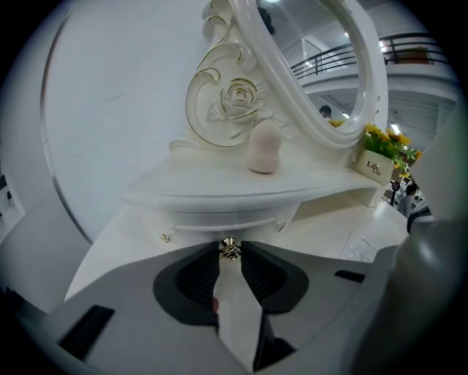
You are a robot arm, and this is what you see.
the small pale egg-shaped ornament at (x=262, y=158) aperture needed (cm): 3.2
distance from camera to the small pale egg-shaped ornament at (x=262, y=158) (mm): 113
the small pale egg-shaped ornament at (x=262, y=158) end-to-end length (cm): 5.7
